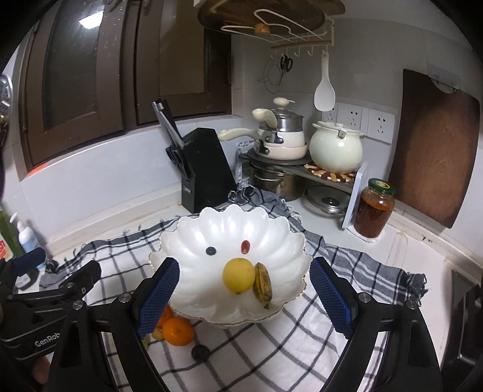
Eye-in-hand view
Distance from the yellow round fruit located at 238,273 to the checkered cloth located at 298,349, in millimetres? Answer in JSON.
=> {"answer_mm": 159}
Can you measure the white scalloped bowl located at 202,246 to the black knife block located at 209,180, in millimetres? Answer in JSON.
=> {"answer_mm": 192}
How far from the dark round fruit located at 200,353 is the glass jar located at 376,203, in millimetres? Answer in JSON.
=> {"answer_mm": 478}
